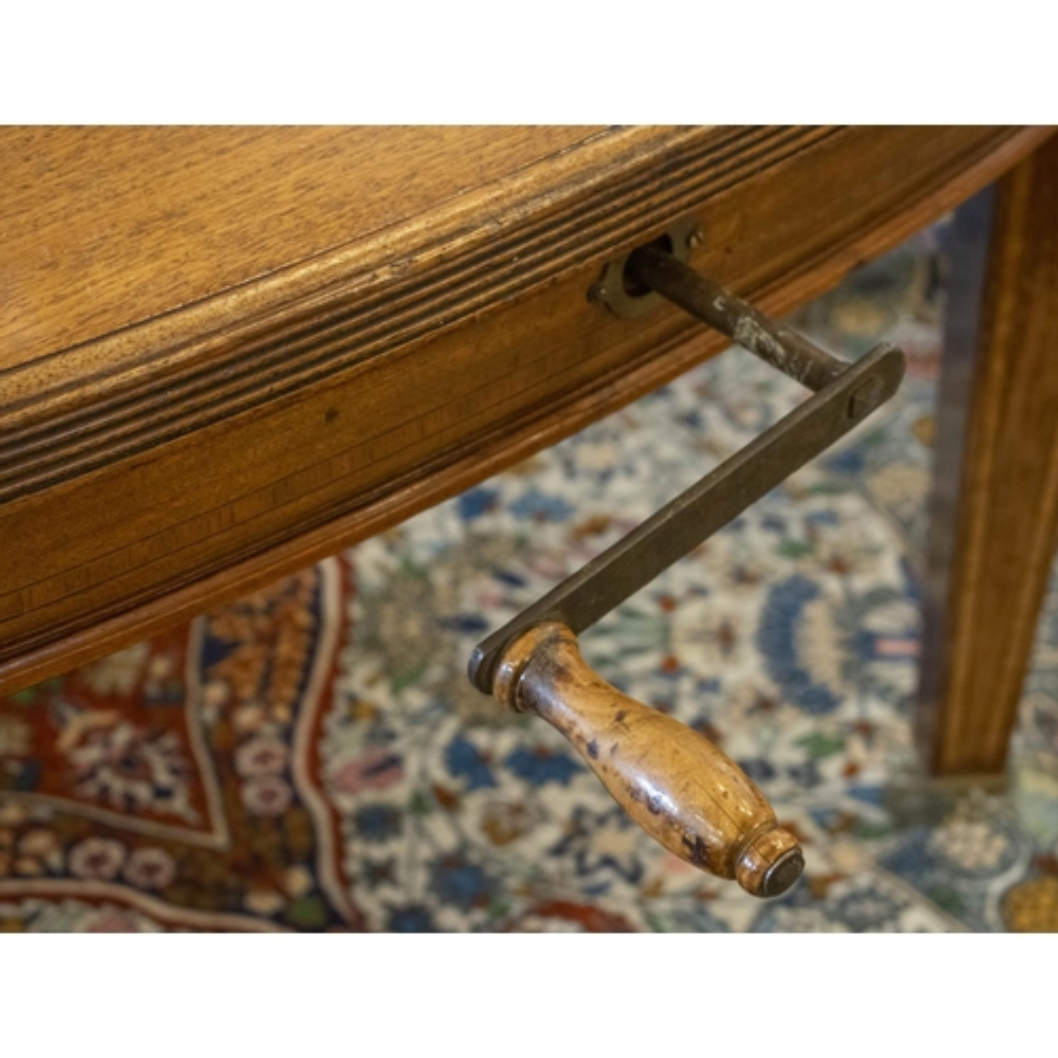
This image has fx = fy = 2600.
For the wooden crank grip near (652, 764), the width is 1 in.
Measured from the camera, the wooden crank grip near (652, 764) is 26 in away.
